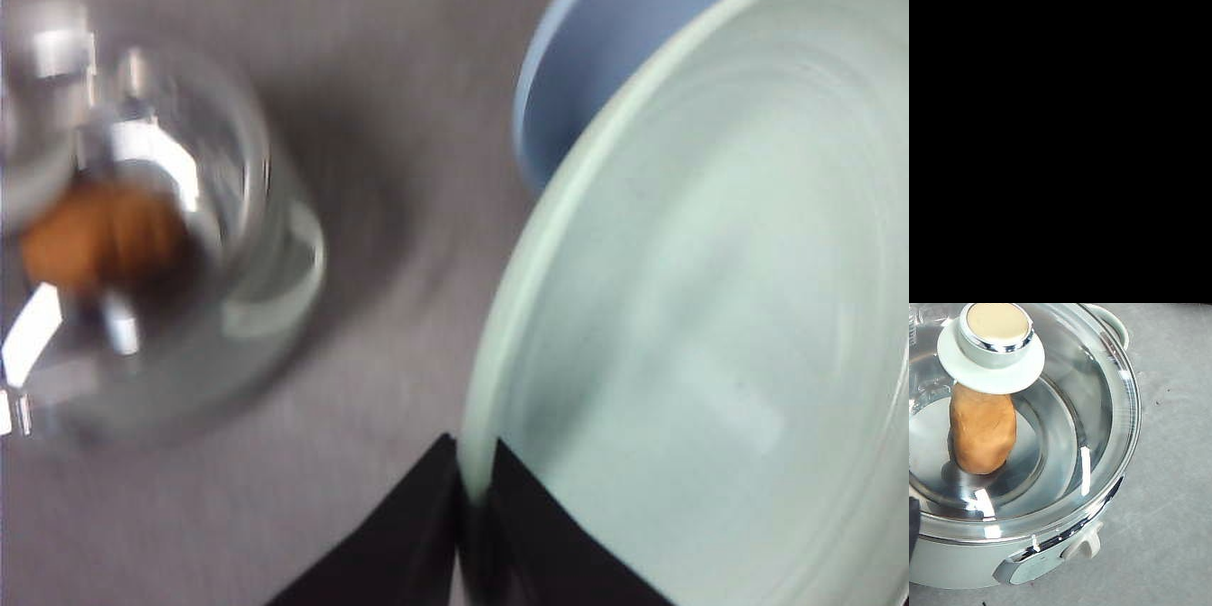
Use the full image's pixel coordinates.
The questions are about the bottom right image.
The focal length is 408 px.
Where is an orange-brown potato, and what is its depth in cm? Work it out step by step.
Pixel: (983, 428)
Endpoints: (950, 428), (1016, 428)
Span in pixels = 1016 − 950 = 66 px
True span ≈ 5.3 cm
Distance from the camera = focal length × true span / span in pixels = 408 × 5.3 / 66 = 32.8 cm
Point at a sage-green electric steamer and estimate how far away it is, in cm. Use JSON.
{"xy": [956, 424], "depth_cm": 32.8}
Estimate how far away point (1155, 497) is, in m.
0.447
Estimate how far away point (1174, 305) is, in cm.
64.6
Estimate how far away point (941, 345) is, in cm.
27.1
